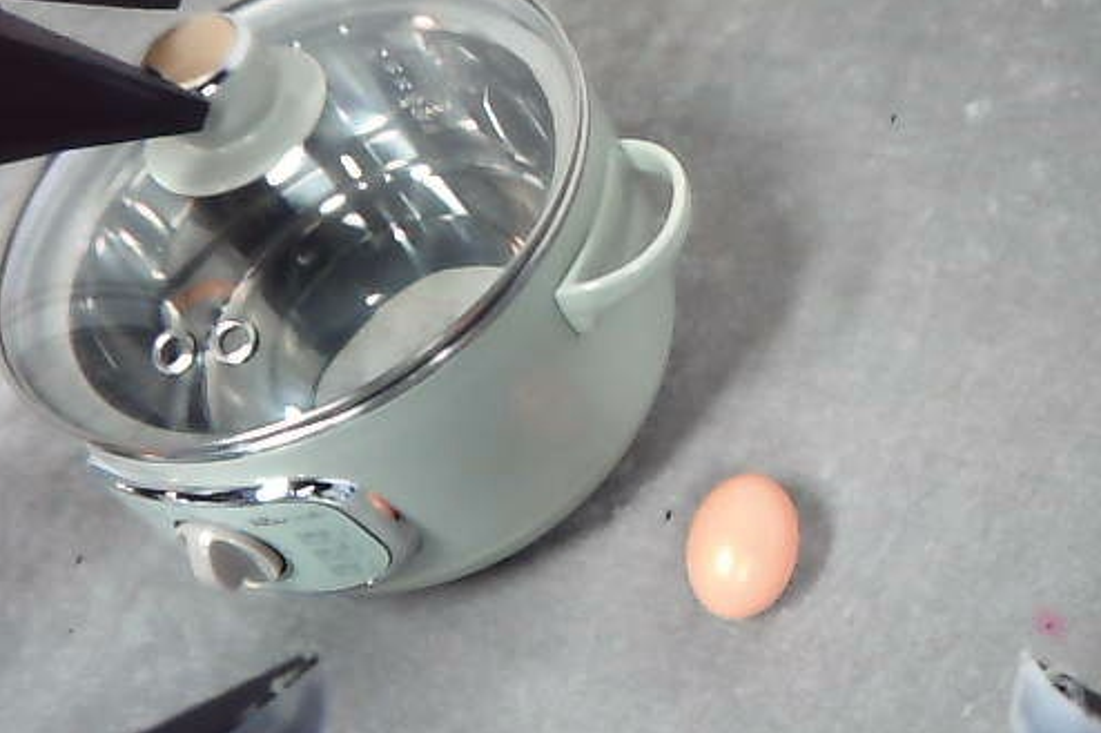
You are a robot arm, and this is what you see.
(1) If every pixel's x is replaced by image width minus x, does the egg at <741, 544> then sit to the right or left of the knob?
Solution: left
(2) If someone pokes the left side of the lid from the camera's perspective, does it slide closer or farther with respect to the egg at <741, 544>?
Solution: closer
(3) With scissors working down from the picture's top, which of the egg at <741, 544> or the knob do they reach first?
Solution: the knob
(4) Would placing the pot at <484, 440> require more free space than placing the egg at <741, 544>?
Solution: yes
